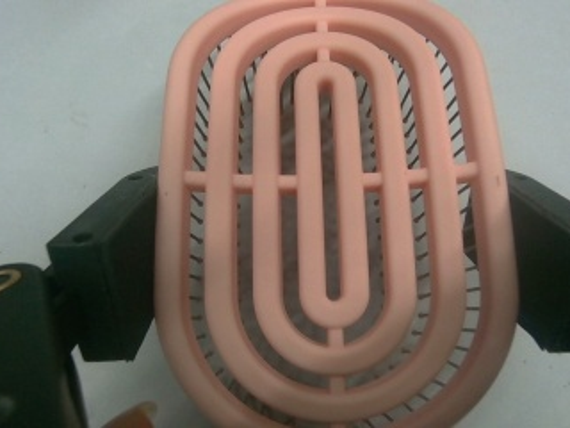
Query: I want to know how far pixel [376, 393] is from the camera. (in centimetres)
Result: 7.3 cm
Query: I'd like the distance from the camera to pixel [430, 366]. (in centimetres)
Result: 7.2 cm
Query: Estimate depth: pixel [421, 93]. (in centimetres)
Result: 8.0 cm
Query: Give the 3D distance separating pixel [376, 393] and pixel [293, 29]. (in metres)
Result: 0.081 m
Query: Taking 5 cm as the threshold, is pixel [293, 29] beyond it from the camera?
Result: Yes
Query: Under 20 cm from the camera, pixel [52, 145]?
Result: Yes
